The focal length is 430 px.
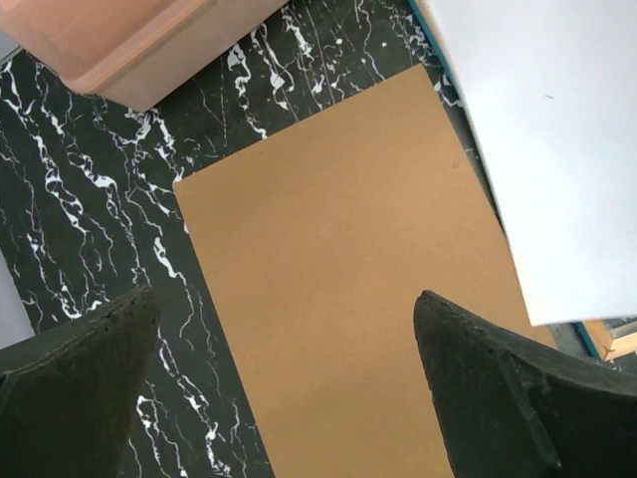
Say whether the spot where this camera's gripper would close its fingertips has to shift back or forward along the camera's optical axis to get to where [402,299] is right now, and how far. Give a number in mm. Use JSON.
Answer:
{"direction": "forward", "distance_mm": 287}

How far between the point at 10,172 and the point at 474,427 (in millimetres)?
640

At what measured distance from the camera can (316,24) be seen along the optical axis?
47.7 cm

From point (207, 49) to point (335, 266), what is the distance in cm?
27.4

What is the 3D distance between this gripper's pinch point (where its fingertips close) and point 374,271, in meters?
0.30

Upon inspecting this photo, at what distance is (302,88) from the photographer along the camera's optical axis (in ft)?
1.56

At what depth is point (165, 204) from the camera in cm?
49.6

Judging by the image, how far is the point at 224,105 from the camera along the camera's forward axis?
491 millimetres

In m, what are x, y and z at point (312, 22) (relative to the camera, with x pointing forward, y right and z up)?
(0.478, -0.008, 0.240)

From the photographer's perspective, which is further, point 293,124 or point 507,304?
point 293,124

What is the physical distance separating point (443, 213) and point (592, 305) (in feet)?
0.49

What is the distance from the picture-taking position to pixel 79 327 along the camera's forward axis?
0.10 meters

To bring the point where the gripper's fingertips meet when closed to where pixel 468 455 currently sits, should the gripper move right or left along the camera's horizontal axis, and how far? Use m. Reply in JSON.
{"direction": "right", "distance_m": 0.048}

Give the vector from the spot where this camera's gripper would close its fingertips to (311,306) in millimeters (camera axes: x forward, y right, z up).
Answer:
(304, 3, -51)

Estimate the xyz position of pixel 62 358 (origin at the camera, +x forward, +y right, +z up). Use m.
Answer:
(0.084, -0.052, -0.024)

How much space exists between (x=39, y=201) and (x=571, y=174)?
59.0cm

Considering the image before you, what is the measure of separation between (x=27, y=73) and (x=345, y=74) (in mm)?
430

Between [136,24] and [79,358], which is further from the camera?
[136,24]

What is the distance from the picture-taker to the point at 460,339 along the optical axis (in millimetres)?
112

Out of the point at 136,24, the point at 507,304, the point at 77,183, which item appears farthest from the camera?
the point at 77,183

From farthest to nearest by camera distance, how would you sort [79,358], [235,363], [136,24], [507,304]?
[235,363] > [507,304] > [136,24] > [79,358]

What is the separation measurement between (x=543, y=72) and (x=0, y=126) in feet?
2.10

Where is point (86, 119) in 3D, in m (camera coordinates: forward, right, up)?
(0.526, -0.294, 0.151)

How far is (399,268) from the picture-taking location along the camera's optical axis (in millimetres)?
438

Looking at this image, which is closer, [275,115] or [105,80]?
[105,80]

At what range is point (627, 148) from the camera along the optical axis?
0.33 metres

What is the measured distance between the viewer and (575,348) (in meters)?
0.41
